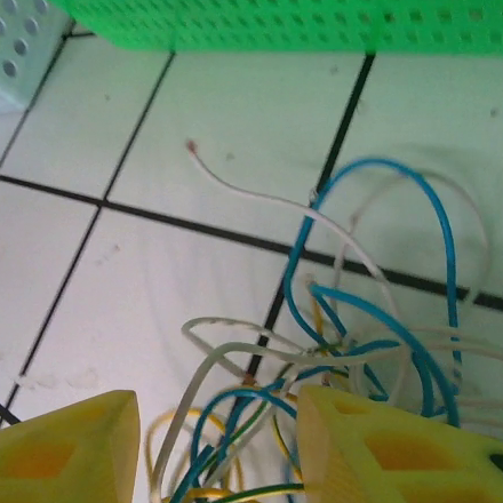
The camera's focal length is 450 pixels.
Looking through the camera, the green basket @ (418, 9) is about 121 mm away.
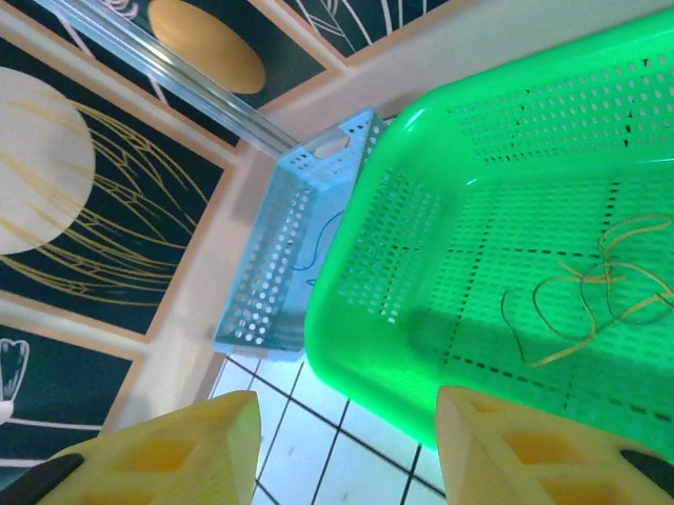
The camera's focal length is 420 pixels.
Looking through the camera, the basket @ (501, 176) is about 385 mm away.
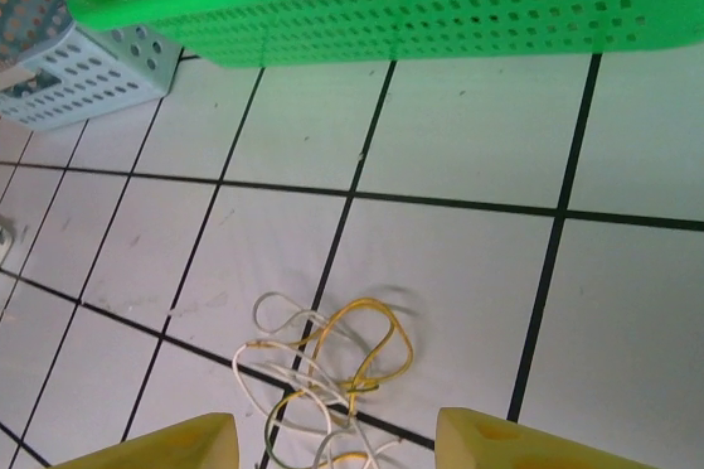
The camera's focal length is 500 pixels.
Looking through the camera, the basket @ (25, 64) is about 339 mm away.
